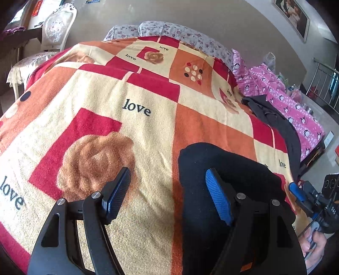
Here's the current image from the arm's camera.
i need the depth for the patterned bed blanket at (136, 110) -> Close to 0.227 metres.
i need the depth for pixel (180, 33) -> Close to 0.712 metres.
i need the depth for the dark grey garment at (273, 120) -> Close to 0.584 metres.
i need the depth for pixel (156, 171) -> Close to 0.170 metres.
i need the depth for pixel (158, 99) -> Close to 0.259 metres.
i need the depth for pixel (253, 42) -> Close to 0.899 metres.
